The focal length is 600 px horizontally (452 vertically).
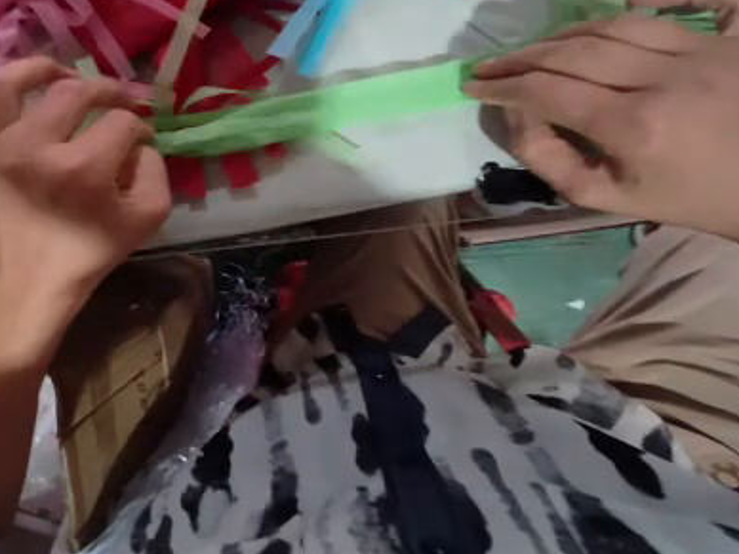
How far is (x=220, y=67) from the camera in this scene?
29.9 centimetres

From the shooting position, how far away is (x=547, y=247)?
1.213 meters

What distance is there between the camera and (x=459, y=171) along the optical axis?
33.3cm

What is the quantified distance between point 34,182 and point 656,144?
0.240 m

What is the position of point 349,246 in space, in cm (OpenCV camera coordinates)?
(-2.1, -4.1, 61.1)

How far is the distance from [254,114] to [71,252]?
13.3cm

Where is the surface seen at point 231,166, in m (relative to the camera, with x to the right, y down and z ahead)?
(-0.072, -0.078, 0.312)

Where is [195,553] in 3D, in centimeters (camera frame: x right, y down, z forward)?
(-9.2, 18.6, 33.3)

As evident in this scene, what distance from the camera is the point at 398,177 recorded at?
0.330 metres

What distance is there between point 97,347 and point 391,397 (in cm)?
25.9

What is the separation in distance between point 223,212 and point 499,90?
0.517ft

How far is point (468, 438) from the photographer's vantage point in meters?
0.416

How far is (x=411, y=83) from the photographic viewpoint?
12.32 inches

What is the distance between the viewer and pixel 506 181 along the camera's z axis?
335 millimetres

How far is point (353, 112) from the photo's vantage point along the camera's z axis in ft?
1.027

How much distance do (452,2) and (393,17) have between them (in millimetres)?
32

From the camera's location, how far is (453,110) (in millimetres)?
322
